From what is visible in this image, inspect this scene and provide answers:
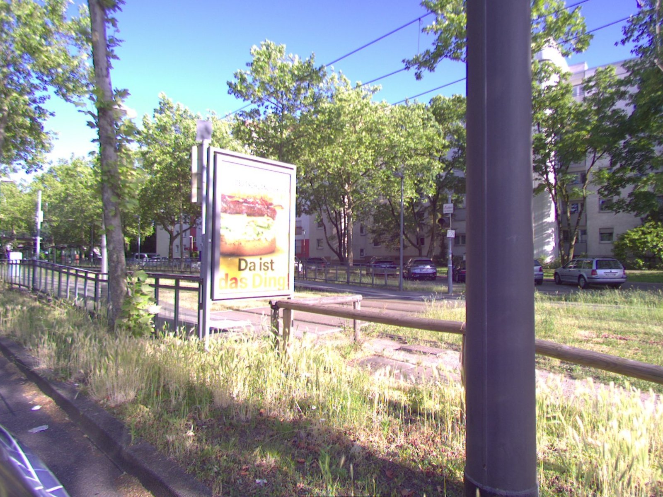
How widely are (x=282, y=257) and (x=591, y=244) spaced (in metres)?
40.1

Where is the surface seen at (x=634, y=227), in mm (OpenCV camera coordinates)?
(26752, -1760, 35474)

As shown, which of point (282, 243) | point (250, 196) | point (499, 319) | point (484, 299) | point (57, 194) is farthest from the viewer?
point (57, 194)

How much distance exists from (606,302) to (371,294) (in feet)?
24.4

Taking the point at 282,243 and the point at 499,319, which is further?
the point at 499,319

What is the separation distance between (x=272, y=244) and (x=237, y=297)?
910 mm

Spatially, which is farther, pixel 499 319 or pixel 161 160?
pixel 161 160

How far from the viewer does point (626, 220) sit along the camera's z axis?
35833 mm

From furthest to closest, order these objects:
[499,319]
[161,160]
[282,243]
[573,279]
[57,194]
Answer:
[57,194]
[161,160]
[573,279]
[499,319]
[282,243]

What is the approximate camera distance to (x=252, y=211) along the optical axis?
5.77 m

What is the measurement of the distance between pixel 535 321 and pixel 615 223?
3623 centimetres

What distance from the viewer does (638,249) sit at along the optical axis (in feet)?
115

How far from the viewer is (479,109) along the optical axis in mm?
2028

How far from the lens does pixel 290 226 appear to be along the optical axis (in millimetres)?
6252

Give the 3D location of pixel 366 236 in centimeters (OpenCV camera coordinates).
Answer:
(457, -150, 5357)

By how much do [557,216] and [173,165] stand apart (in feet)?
110

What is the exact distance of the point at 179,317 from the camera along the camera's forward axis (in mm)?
9119

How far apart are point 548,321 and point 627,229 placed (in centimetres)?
3605

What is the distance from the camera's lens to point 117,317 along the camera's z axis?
879cm

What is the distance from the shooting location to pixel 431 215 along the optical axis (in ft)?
139

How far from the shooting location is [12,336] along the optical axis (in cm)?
712

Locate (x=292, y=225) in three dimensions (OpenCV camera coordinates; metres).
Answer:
(-0.58, -0.34, 6.27)
